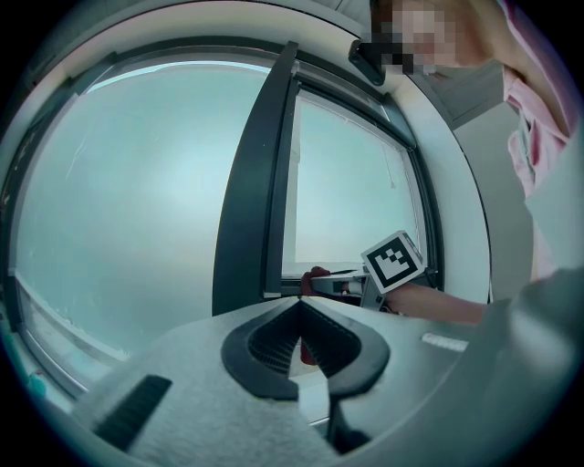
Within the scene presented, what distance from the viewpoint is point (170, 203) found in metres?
0.27

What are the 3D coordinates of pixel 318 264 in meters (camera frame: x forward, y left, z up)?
(0.382, -0.067, -0.095)

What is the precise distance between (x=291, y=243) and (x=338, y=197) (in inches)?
8.95

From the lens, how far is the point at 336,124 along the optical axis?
20.51 inches

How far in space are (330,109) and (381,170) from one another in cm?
38.2

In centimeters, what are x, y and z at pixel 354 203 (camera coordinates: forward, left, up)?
(46.6, -21.1, 10.0)

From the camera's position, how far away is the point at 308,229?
39.0cm

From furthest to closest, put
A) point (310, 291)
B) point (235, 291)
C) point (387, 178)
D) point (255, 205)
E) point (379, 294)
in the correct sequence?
1. point (387, 178)
2. point (310, 291)
3. point (255, 205)
4. point (235, 291)
5. point (379, 294)

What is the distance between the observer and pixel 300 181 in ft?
1.33

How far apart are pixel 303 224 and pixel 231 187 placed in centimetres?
21.9

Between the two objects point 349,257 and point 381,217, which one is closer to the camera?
point 349,257

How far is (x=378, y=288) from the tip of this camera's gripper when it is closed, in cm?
12.2

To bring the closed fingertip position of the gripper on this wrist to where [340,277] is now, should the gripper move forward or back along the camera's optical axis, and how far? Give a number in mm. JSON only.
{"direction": "forward", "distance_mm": 105}

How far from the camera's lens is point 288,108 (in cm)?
33.9

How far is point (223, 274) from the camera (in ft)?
0.65

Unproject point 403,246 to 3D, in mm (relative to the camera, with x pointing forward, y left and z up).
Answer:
(156, -144, -20)

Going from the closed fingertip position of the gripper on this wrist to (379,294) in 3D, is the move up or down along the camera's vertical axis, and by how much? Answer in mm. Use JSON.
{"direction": "down", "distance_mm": 34}

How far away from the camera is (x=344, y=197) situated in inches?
17.89

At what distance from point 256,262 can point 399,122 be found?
1.32 m

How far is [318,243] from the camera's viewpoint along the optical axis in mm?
392

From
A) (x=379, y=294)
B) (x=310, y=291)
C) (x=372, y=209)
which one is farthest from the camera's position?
(x=372, y=209)

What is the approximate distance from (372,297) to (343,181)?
0.41m

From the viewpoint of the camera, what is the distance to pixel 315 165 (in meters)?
0.44

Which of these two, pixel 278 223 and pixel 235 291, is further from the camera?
pixel 278 223

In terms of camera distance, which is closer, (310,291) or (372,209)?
(310,291)

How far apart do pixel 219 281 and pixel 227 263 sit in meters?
0.03

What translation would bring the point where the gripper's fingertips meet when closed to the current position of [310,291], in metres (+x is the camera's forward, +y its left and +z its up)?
(0.150, -0.022, -0.066)
